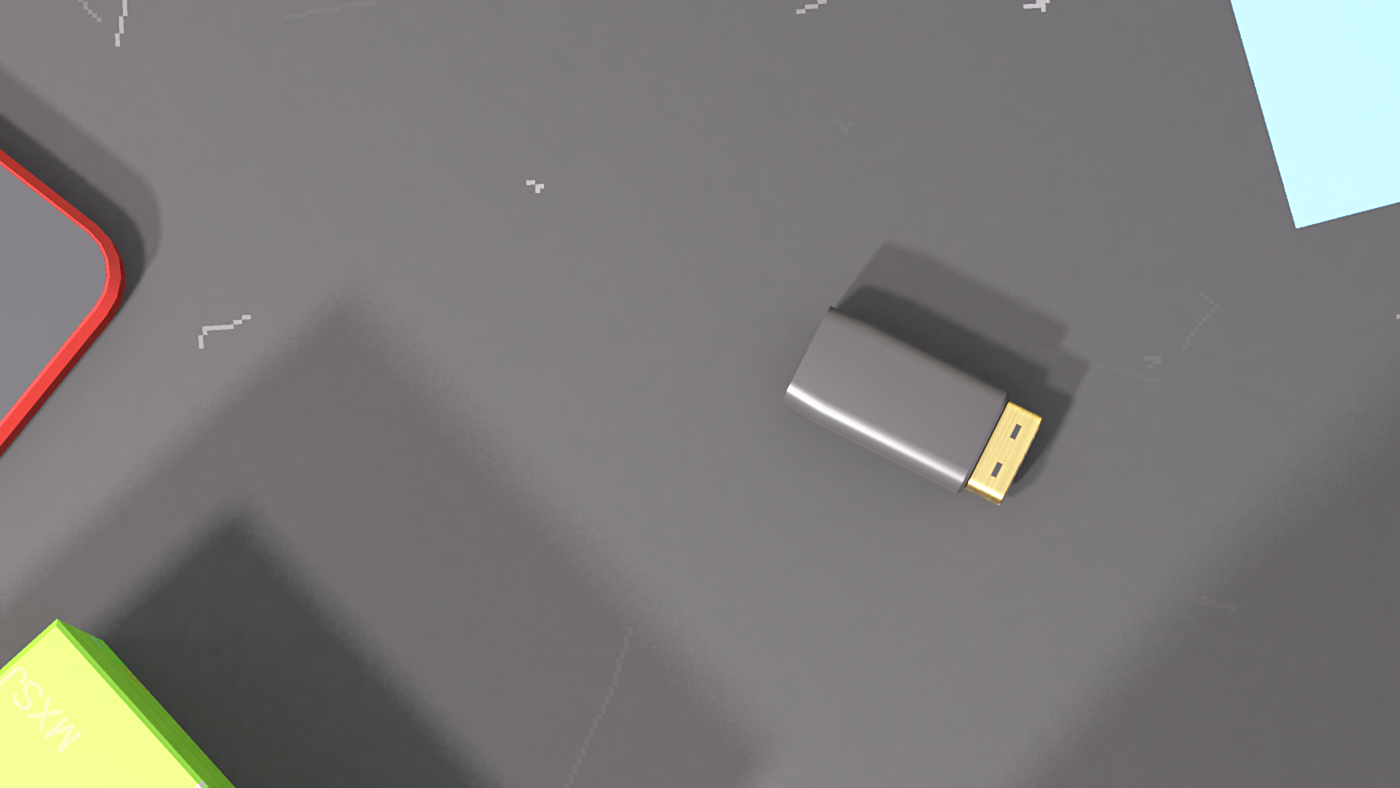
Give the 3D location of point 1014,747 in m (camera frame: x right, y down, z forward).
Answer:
(0.048, 0.054, 0.583)

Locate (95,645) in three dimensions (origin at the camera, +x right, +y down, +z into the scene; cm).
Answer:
(-9.0, 3.7, 56.4)

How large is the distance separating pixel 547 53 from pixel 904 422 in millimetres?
82

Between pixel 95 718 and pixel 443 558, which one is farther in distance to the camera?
pixel 443 558

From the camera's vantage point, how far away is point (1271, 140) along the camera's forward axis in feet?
1.954

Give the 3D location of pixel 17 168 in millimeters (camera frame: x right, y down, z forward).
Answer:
(-106, -35, 588)

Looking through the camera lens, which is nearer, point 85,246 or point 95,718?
point 95,718

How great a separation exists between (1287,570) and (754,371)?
0.088 m

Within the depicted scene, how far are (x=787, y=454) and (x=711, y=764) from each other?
0.049m

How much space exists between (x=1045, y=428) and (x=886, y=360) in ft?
0.095

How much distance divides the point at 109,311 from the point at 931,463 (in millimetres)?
129

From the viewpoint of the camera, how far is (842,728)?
0.583 metres

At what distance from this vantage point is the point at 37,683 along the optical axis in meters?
0.540

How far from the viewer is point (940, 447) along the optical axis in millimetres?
578

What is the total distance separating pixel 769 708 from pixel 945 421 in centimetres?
5.2

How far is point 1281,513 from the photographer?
588 millimetres

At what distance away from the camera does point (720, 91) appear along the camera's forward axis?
0.597m

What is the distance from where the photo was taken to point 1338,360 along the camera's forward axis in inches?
23.27

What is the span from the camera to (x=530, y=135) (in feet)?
1.955

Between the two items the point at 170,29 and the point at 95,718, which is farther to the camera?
the point at 170,29

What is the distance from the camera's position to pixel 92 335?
0.586m
